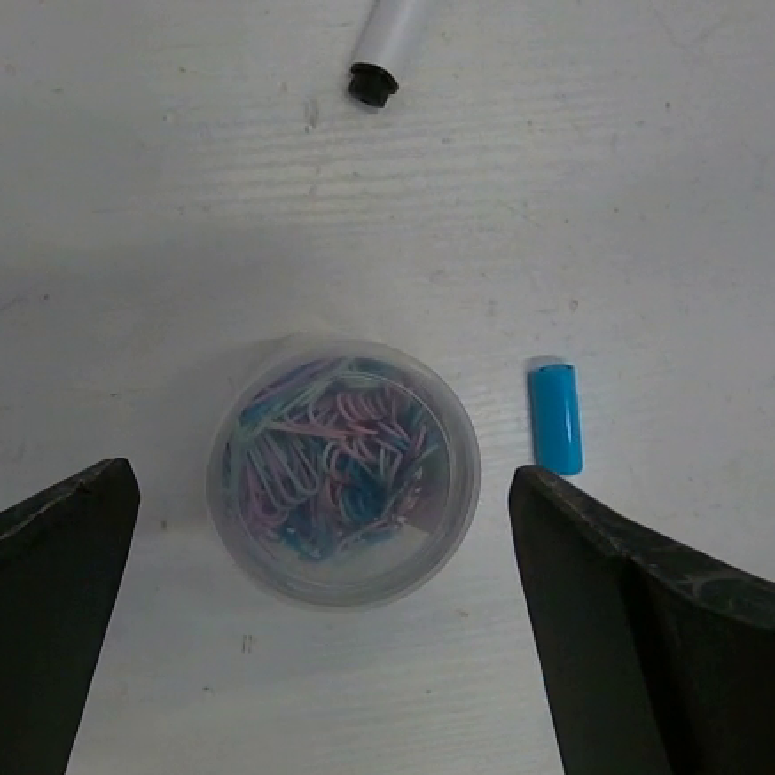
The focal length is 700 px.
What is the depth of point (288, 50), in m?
0.175
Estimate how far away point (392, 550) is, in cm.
18.5
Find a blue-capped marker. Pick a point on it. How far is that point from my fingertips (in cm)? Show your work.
Where the fingertips would meet: at (320, 479), depth ≈ 14.9 cm
Blue-capped marker: at (557, 433), depth ≈ 20.0 cm
Forward = object depth - fingertip depth = 20.0 - 14.9 = 5.1 cm
Right of the fingertips ≈ 6.6 cm
Down from the fingertips ≈ -0.7 cm
Total distance = √(forward² + right² + down²) = √(5.1² + 6.6² + (-0.7)²) = 8.4 cm
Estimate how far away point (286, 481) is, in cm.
16.2
